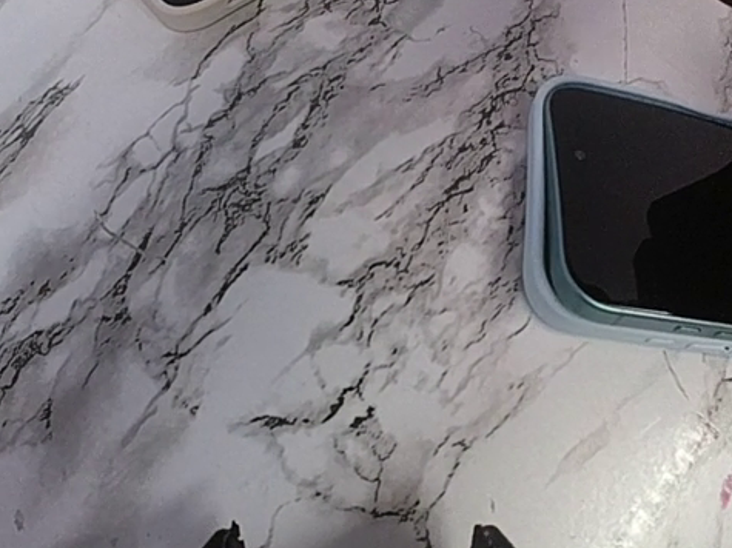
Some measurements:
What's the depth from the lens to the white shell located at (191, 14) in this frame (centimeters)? Roughly 15.3 cm.
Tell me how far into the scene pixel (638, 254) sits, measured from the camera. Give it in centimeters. Roughly 11.1 cm.
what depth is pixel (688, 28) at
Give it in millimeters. Roughly 160 mm.
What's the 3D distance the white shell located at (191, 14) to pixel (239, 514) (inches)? Roughly 6.0 in.
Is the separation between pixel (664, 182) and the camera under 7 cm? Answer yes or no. No.
